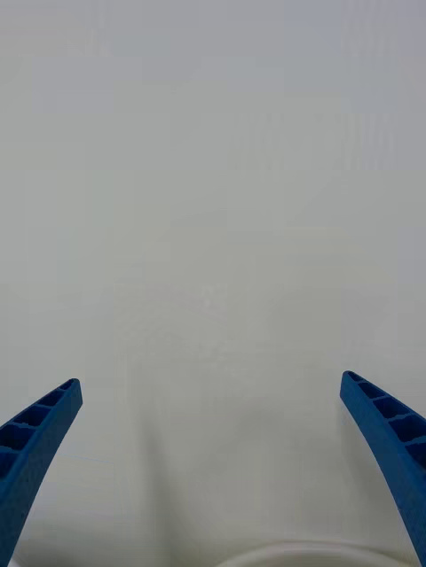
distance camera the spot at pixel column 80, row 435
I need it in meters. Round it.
Around 0.22 m
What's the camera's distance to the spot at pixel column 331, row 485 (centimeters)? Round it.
Around 19 cm
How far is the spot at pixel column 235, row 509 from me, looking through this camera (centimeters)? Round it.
Around 20 cm
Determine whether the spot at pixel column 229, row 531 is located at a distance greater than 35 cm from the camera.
No
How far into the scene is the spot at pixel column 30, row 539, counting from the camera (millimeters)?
Around 232 mm
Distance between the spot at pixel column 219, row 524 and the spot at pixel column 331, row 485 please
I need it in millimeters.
Around 71 mm
